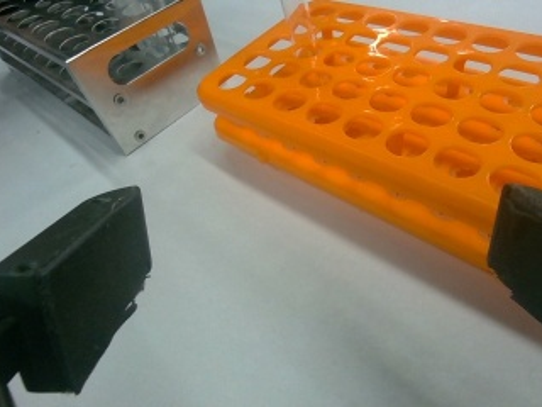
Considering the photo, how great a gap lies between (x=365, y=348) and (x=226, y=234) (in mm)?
95

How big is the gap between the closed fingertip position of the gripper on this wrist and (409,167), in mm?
59

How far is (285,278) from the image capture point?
18.3 cm

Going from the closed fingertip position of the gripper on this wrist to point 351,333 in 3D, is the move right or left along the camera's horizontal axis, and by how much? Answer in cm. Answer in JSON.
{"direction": "right", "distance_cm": 2.0}

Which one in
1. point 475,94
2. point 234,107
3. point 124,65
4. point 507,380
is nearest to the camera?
point 507,380

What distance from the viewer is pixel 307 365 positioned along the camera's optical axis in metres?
0.15

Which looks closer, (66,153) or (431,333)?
(431,333)

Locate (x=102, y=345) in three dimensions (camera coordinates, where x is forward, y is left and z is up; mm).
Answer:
(73, 33, -28)

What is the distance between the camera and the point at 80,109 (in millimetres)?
285

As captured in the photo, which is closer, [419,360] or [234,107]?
[419,360]

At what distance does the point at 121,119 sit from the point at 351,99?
0.520ft

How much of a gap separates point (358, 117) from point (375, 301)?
0.09 metres

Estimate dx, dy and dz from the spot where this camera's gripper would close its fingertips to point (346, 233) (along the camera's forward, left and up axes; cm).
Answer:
(8.1, -2.4, -0.9)

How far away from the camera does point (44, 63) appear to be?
0.898 ft

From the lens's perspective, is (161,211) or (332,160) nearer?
(332,160)

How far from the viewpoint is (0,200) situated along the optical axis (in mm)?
269

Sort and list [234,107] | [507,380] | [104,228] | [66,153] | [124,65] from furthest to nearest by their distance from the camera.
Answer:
[66,153] > [124,65] > [234,107] > [507,380] > [104,228]

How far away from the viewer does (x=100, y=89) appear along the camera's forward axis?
0.781 ft

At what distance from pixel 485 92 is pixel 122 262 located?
0.17 meters

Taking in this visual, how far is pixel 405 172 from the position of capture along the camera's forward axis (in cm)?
14.8

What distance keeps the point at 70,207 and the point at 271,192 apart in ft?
0.45

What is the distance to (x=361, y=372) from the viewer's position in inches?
5.86

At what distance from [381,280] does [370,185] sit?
0.04 metres

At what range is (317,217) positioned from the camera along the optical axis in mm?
203

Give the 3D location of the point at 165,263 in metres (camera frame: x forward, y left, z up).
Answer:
(0.204, 0.057, -0.033)

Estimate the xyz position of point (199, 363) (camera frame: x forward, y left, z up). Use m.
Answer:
(0.166, 0.032, -0.071)

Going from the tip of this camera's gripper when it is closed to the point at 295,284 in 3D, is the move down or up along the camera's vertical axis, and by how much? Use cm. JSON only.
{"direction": "down", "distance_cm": 3.3}
